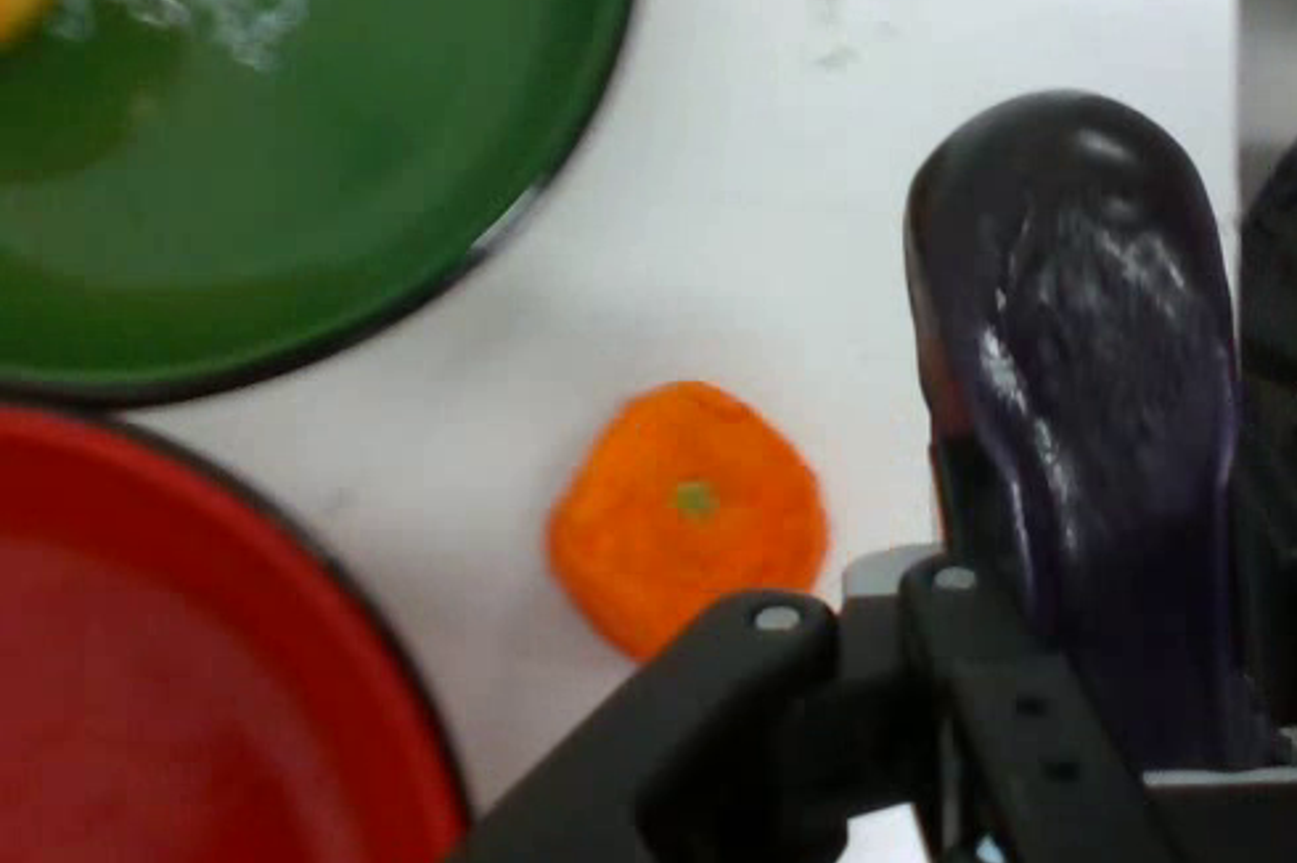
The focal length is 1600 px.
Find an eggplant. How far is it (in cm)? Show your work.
Location: (1091, 395)
Edges: (936, 453), (1236, 417)
Size in the image = √((1236 − 936)² + (453 − 417)²) = 302 px
Real size ≈ 3.5 cm
Distance = focal length × real size ÷ size in the image = 1600 × 3.5 ÷ 302 = 18.5 cm
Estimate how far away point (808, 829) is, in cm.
14.8
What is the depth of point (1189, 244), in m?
0.19
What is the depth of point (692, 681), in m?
0.14
